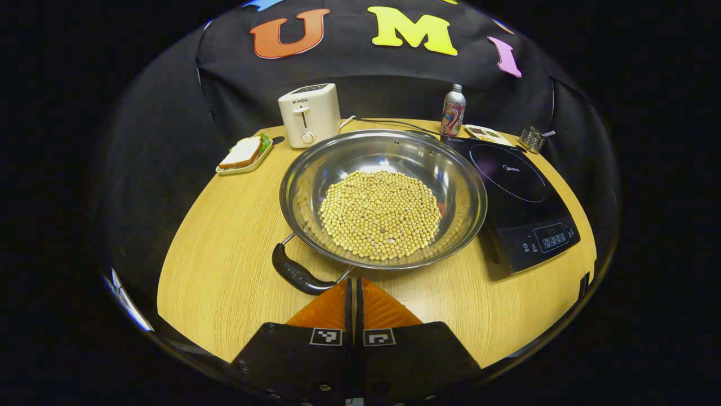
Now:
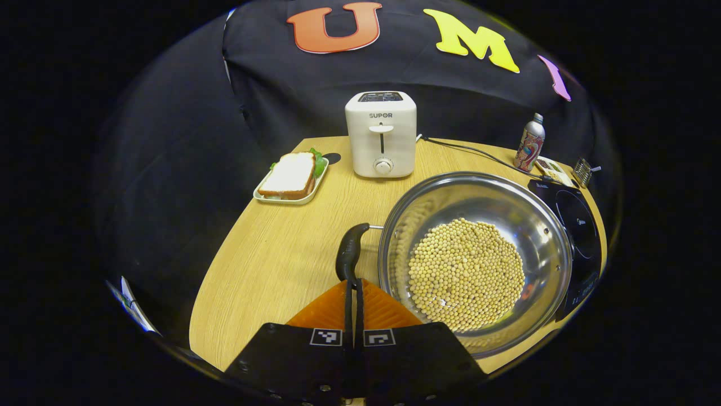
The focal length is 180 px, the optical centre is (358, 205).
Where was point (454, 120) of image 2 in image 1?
[388, 103]
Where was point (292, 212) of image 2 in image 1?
[242, 177]
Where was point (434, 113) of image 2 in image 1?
[370, 99]
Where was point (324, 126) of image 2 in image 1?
[276, 118]
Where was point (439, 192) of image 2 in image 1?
[337, 145]
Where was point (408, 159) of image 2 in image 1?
[325, 130]
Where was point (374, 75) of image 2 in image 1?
[315, 72]
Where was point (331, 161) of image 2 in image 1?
[276, 141]
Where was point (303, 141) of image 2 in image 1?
[259, 131]
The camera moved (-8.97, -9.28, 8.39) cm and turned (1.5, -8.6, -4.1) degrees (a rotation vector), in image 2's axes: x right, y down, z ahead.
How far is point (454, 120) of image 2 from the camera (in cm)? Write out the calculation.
Match in image 1: (388, 103)
Lens distortion: too large to triangulate
Depth by eye: about 47.2 cm
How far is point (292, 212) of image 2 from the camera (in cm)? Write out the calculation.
Match in image 1: (242, 177)
Lens distortion: too large to triangulate
Depth by eye: about 29.9 cm
